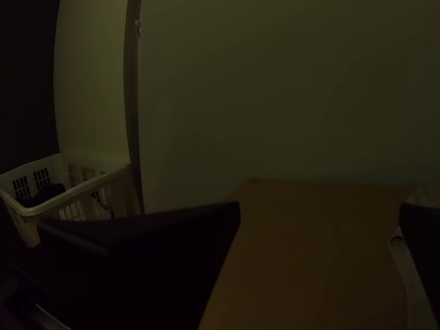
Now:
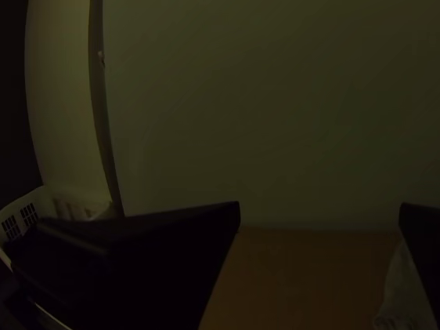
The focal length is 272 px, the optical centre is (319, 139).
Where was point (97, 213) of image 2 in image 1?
[113, 171]
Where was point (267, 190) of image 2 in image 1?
[286, 141]
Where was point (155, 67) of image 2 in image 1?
[191, 28]
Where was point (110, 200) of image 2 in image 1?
[129, 162]
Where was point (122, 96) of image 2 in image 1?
[156, 55]
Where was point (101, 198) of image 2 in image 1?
[119, 160]
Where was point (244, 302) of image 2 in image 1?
[256, 227]
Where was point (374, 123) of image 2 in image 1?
[387, 79]
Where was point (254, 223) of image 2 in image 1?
[271, 176]
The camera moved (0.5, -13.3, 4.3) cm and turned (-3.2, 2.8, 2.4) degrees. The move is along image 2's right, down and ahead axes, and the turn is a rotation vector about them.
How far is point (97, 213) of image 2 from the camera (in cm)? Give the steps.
Match in image 1: (113, 171)
Lens distortion: too large to triangulate
Depth by eye ≈ 56.9 cm
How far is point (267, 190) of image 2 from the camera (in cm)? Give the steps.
Match in image 1: (286, 141)
Lens distortion: small
Corrected for the turn = (286, 141) rotated by (3.2, -2.8, -2.4) degrees = (272, 127)
Shift in y = 127 - 190 = -63 px
Pixels from centre = 127 - 139 = -12 px
Depth = (focal length * move down - pixels from centre * move ahead) / shift = (272 * (-13.3) - (-12) * 4.3) / (-63) = (-3617.6 - (-51.6)) / (-63) = -3566 / (-63) = 56.6 cm
